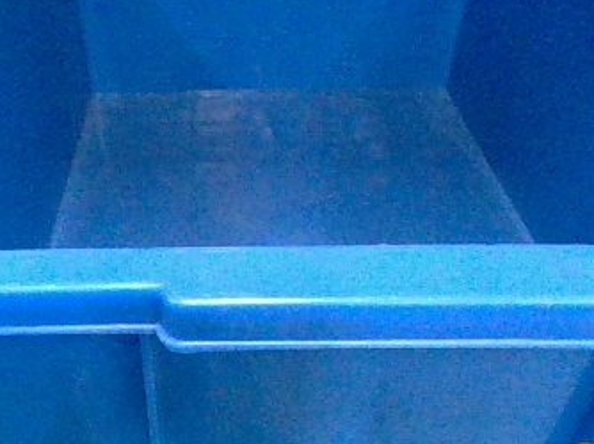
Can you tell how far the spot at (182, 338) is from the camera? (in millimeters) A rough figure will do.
161

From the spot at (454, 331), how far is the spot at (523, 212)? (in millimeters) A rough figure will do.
348

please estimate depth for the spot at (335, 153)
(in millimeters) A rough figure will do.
572

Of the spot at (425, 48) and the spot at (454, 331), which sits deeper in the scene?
spot at (425, 48)

